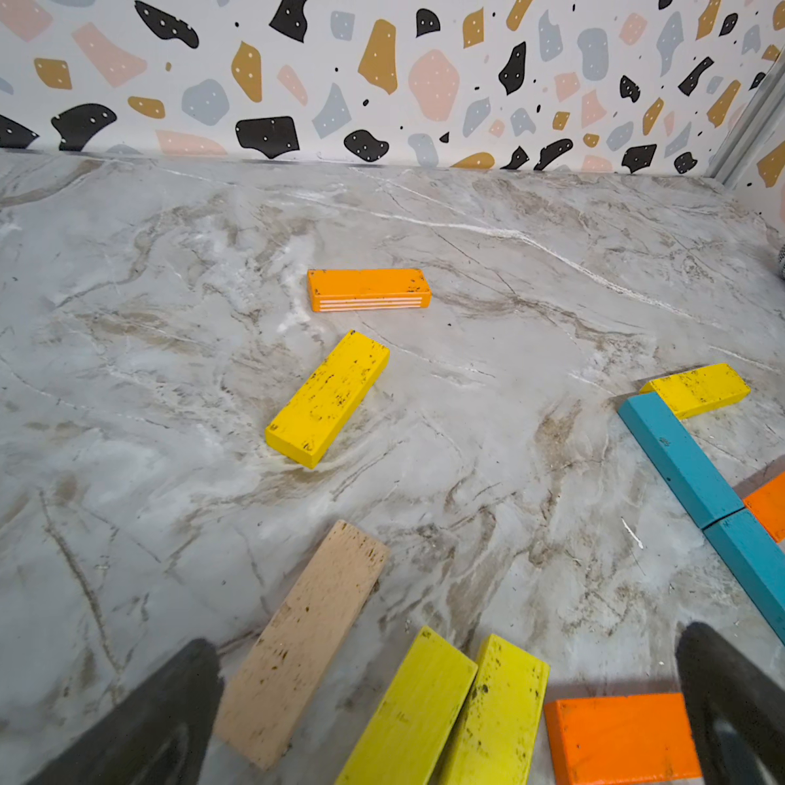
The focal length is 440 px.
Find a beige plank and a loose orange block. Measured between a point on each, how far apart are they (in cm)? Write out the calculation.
Beige plank: pixel (304, 646), depth ≈ 17.9 cm
Loose orange block: pixel (620, 738), depth ≈ 18.6 cm
Gap across the image ≈ 13.7 cm
Depth gap = 18.6 - 17.9 = 0.7 cm
Distance = √(gap across the image² + depth gap²) = √(13.7² + 0.7²) = 13.7 cm
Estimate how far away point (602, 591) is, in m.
0.235
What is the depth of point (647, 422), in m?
0.296
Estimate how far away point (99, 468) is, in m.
0.215
